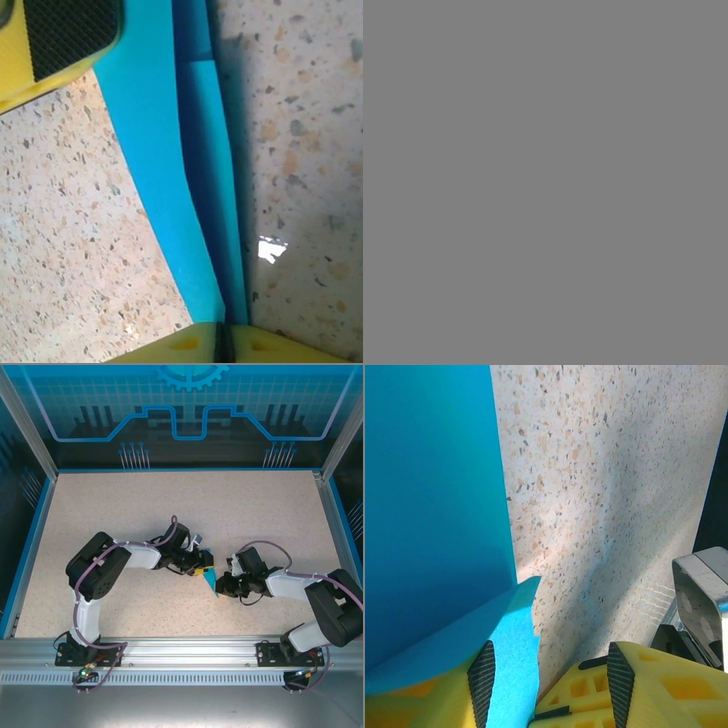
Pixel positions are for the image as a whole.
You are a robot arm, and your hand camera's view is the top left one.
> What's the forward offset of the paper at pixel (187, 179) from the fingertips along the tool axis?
about 12 millimeters
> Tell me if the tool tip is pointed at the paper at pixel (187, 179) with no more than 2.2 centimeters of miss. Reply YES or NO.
NO
